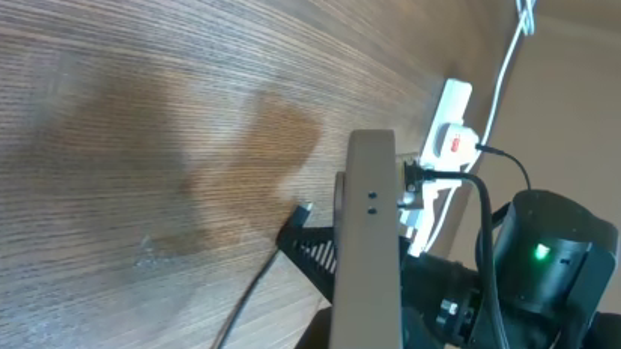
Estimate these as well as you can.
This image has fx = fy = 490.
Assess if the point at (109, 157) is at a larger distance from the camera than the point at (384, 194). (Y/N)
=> Y
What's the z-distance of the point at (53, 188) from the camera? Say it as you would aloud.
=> two hundred twenty-one millimetres
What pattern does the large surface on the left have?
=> It has a streaky wood-grain pattern of fine lines.
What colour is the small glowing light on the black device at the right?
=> Green
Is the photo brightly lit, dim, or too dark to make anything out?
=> Fairly bright, with soft shadows
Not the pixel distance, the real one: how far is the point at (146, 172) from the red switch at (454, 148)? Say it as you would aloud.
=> four hundred twenty-three millimetres
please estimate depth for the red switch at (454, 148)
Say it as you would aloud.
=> five hundred eighty-nine millimetres
